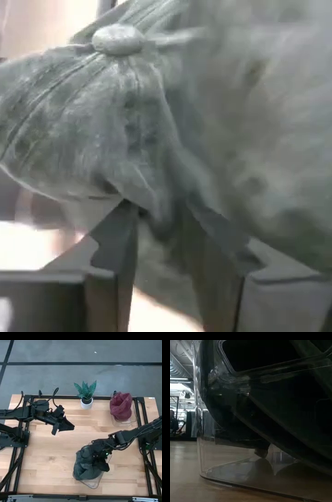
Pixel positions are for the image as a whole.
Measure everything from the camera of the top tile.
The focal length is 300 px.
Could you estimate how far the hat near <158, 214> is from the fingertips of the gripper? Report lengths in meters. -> 0.008 meters
